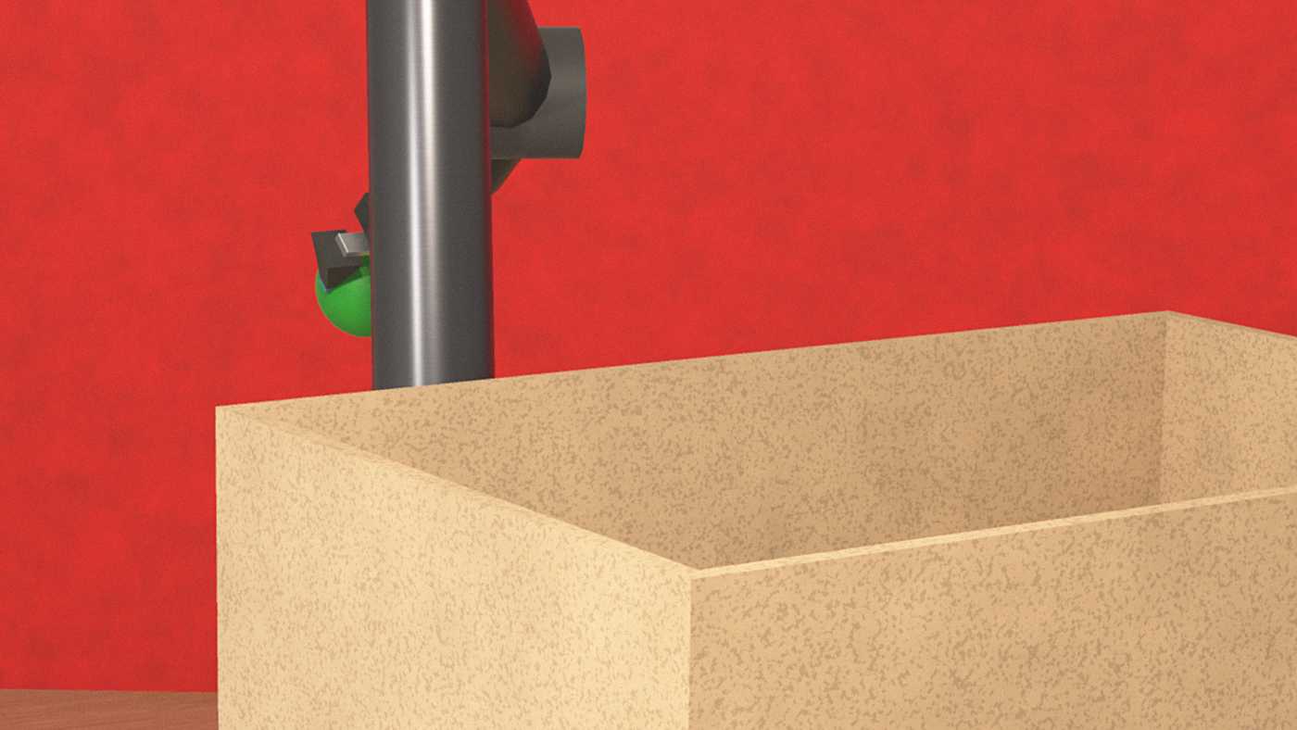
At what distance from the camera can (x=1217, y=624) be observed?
1435 mm

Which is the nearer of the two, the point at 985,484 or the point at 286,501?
the point at 286,501

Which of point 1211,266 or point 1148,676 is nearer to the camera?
point 1148,676

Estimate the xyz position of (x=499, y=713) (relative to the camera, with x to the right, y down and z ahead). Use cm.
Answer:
(-6.2, 14.4, 140.8)

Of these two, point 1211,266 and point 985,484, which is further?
point 1211,266

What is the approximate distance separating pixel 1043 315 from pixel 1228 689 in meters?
3.302

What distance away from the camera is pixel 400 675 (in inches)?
58.14

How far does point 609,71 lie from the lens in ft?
15.340

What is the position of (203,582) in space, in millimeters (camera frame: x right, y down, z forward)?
(-630, 307, 4808)

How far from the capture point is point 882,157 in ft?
15.392

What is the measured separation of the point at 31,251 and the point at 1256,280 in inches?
67.07

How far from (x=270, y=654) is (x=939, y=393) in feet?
1.433

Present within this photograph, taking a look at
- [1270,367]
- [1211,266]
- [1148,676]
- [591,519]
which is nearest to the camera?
[1148,676]

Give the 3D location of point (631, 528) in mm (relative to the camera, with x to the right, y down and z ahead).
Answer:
(-9, 84, 1737)

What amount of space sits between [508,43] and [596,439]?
336 mm

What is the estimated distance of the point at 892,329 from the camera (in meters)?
4.733

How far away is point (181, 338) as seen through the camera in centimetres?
474.8

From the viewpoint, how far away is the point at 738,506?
5.818 feet

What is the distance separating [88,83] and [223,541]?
316.3 centimetres

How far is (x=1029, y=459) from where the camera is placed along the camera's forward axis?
1.879 meters

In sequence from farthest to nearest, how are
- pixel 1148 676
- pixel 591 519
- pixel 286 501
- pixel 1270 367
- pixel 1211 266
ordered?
pixel 1211 266, pixel 1270 367, pixel 591 519, pixel 286 501, pixel 1148 676

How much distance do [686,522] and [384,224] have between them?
219 mm

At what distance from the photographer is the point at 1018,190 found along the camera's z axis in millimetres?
4697
